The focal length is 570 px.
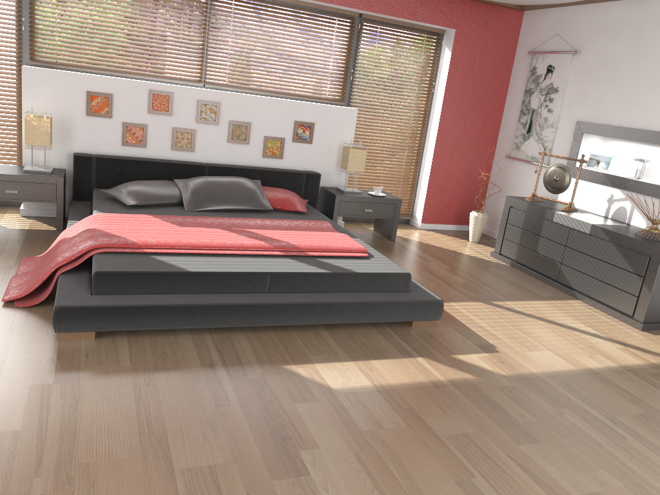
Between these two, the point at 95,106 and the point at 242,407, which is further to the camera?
the point at 95,106

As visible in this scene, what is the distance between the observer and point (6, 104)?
4.72m

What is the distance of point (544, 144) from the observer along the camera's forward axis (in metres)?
5.70

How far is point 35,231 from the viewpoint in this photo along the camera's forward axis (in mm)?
4399

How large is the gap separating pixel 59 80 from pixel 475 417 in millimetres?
4036

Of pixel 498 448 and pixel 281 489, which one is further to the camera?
pixel 498 448

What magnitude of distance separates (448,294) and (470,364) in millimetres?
1172

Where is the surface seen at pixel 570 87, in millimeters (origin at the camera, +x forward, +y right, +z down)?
(5436, 2289, -1517)

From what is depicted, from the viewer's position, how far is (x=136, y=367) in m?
2.62

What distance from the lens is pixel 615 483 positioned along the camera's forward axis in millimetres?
2253

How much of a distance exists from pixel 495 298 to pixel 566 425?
5.75 ft

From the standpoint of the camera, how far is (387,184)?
20.6 feet

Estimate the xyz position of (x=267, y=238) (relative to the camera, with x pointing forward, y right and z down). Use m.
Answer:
(3.72, -0.41, -0.06)

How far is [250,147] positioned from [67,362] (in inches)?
122

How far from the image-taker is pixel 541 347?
350 centimetres

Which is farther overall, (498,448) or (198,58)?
(198,58)

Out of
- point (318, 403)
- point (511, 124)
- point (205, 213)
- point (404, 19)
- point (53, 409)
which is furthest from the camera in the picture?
point (511, 124)

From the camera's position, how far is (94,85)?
15.3ft

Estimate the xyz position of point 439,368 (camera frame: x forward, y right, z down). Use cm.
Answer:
(303, 58, 64)

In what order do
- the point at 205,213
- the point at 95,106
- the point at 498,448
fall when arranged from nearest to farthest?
the point at 498,448, the point at 205,213, the point at 95,106

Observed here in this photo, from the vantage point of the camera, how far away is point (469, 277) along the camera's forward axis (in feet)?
15.6

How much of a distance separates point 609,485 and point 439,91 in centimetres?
462

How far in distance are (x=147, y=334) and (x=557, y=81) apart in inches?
181
